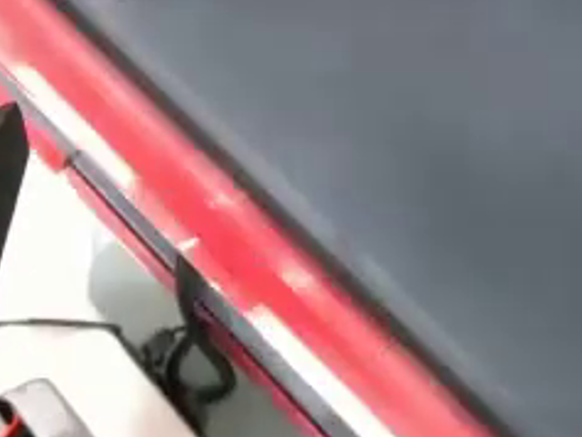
lens-to-pixel (561, 30) distance = 263 millimeters
pixel (45, 222) depth estimate = 1200 millimeters
measured depth of pixel (195, 60) = 265 millimeters
pixel (487, 38) camera distance = 263 millimeters
pixel (77, 246) vs pixel (303, 295) nearer = Pixel (303, 295)
distance from pixel (487, 38) to pixel (45, 222) = 1034 millimeters
Euclidean distance pixel (195, 60) to pixel (303, 295) = 85 millimeters
